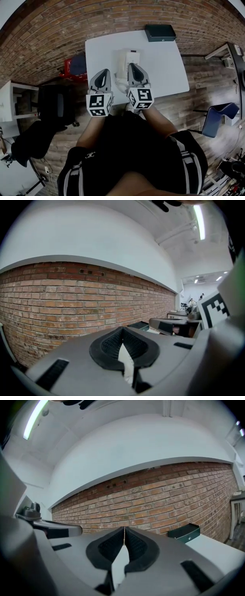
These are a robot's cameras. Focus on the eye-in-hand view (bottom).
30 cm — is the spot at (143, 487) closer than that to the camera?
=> No.
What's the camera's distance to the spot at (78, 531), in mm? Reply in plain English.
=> The spot at (78, 531) has a depth from the camera of 116 mm.
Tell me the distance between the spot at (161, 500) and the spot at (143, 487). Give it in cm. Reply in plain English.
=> distance from the spot at (161, 500) to the spot at (143, 487) is roughly 21.0 cm
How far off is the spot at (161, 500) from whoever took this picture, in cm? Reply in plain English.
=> The z-distance from the camera to the spot at (161, 500) is 47.9 cm.
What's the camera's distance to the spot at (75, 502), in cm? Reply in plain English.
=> The z-distance from the camera to the spot at (75, 502) is 81.8 cm.
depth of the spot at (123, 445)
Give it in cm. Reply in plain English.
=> In camera coordinates, the spot at (123, 445) has a depth of 54.4 cm.
